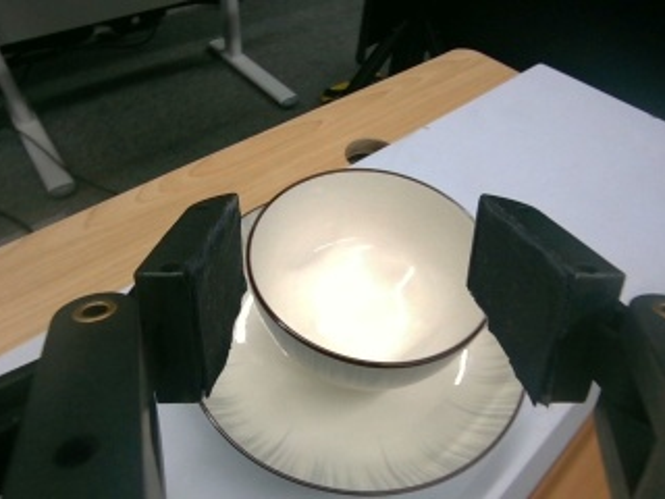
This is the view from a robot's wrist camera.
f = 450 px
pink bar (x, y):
not in this picture
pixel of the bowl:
(360, 273)
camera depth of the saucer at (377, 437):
9in
